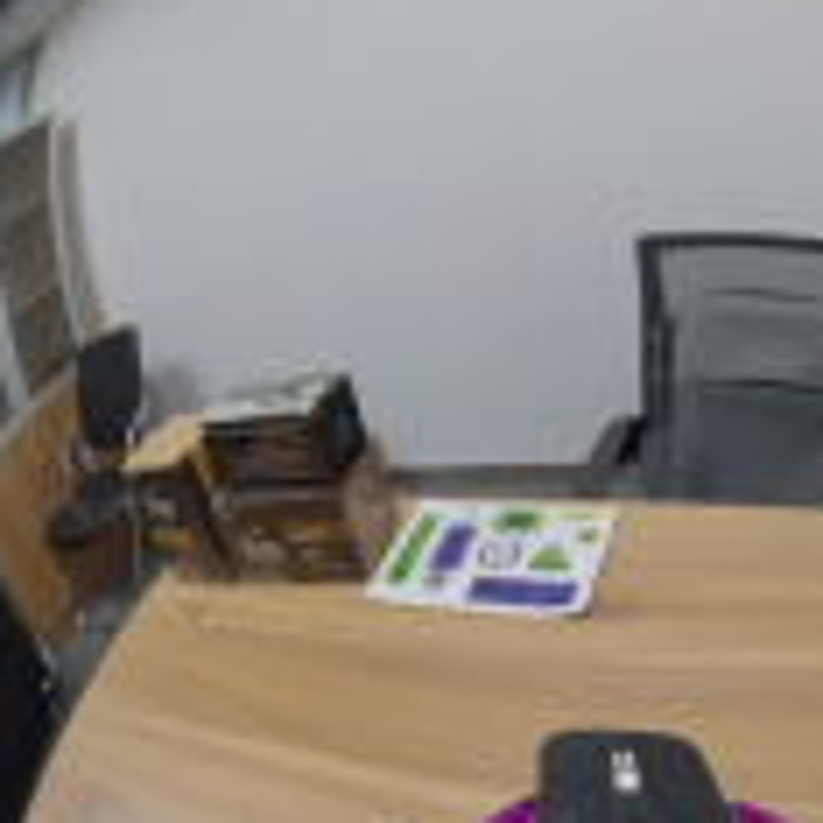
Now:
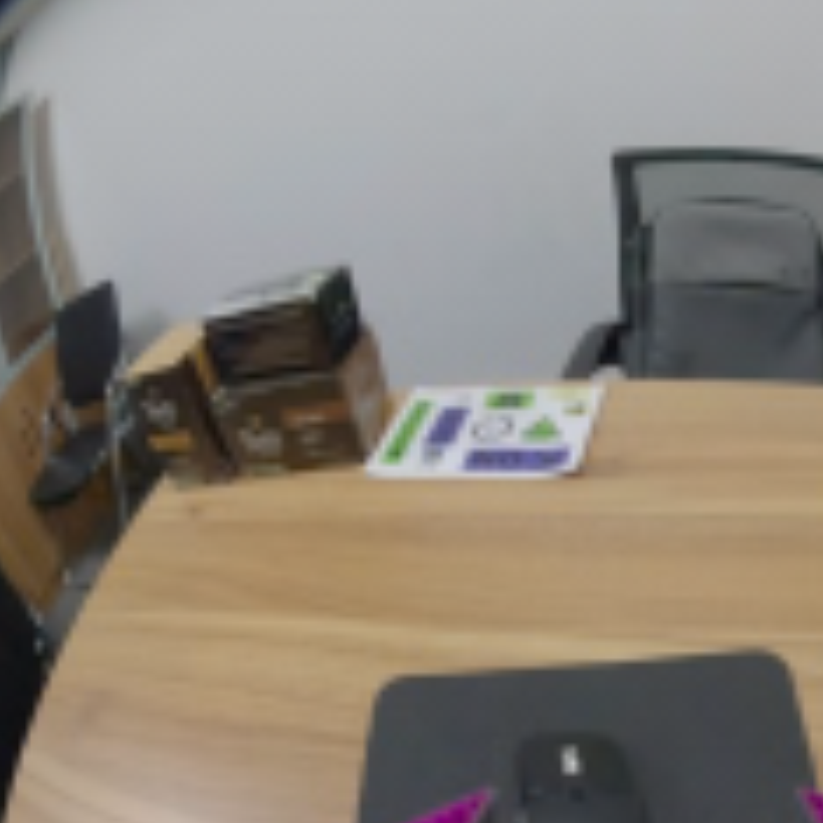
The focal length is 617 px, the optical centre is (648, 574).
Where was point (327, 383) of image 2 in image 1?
[327, 502]
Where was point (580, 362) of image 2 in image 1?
[601, 456]
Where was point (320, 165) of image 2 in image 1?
[344, 226]
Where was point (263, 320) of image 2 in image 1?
[262, 429]
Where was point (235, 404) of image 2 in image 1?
[235, 511]
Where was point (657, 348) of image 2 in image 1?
[678, 450]
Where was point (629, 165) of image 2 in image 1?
[652, 250]
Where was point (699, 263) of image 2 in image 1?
[723, 360]
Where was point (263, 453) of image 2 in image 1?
[264, 562]
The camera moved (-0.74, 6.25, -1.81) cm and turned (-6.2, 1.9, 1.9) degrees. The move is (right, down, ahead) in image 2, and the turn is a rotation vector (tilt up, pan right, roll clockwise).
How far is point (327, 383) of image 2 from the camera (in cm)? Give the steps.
Match in image 1: (327, 502)
Lens distortion: too large to triangulate
Estimated depth ≈ 44.9 cm
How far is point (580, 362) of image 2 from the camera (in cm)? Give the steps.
Match in image 1: (601, 456)
Lens distortion: too large to triangulate
Estimated depth ≈ 88.3 cm
